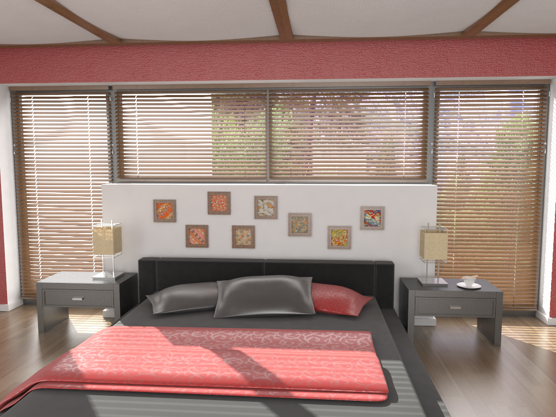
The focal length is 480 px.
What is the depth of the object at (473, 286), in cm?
377.6
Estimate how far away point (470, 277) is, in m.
3.750
